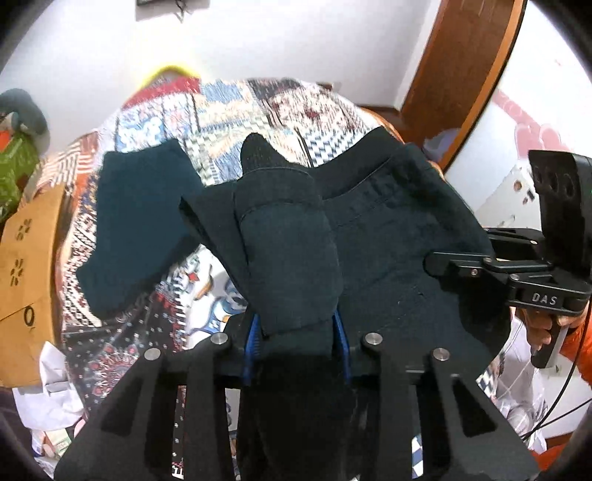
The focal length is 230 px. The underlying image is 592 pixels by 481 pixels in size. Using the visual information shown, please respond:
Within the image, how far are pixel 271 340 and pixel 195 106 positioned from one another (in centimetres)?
59.0

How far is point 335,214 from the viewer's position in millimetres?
169

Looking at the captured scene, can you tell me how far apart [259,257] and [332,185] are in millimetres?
104

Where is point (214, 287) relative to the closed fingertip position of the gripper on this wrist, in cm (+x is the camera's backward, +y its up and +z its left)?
(-8.5, -1.4, 8.3)

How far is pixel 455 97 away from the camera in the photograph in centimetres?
136.1

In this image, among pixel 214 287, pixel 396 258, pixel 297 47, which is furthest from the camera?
pixel 297 47

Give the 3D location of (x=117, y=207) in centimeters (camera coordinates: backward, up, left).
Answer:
(-30.4, 5.5, 31.3)

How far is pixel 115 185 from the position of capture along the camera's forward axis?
0.32 meters

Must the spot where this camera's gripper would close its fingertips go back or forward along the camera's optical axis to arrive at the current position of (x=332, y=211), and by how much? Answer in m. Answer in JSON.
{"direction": "forward", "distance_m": 0.039}

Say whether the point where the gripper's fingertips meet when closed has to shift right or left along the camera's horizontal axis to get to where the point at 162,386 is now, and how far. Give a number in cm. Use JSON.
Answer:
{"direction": "left", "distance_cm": 4.4}

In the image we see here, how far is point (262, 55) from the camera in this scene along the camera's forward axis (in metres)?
1.10

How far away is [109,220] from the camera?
28.8cm

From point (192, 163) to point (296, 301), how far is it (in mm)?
412

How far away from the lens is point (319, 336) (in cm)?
9.7

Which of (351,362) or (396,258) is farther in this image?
(396,258)

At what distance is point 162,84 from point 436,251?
75.9 centimetres

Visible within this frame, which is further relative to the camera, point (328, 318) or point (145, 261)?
point (145, 261)

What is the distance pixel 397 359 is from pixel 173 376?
79mm

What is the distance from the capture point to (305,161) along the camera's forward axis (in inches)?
15.22

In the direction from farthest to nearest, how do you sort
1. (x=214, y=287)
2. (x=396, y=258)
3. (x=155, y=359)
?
(x=214, y=287)
(x=396, y=258)
(x=155, y=359)

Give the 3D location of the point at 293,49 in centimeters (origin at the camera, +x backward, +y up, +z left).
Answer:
(-114.7, 128.3, 2.2)

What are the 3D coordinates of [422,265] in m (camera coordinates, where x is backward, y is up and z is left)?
(-0.153, -0.020, -0.095)

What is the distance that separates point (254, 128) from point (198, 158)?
0.14m

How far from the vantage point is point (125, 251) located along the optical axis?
265 millimetres

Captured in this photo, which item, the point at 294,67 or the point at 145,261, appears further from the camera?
the point at 294,67

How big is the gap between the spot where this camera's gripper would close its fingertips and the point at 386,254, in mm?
76

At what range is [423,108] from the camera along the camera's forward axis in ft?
5.65
